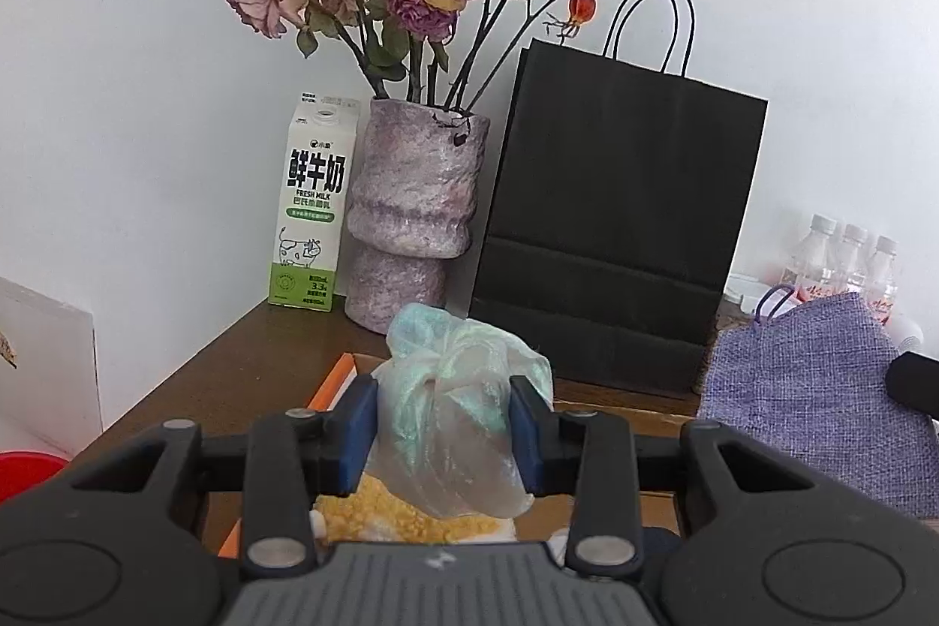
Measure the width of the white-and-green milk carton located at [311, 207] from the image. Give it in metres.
about 0.072 metres
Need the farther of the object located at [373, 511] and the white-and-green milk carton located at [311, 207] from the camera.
the white-and-green milk carton
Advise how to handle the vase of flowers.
Keep it upright and grip it gently.
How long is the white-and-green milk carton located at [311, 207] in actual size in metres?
about 0.235 metres
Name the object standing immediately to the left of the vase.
It is a white and green milk carton.
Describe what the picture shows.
A two-jawed gripper holds a shiny, translucent whitish bundle above an orange-edged box on a brown table, with a carton, a vase of flowers, a black bag and some bottles behind it.
